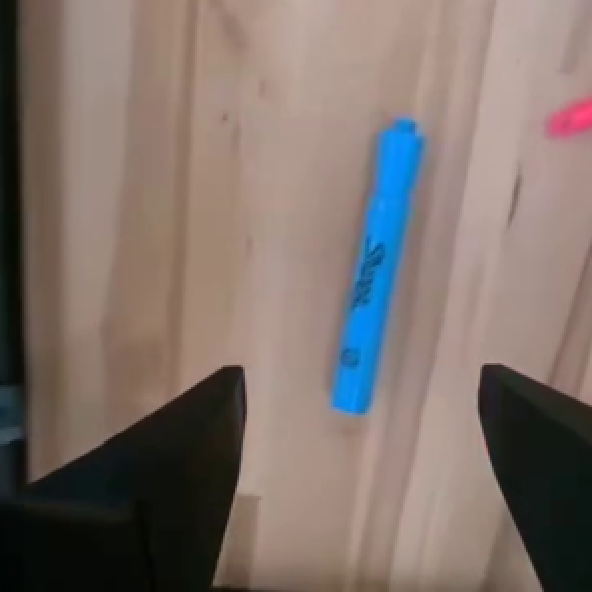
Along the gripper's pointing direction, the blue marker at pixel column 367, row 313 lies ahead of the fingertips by 4.1 inches.
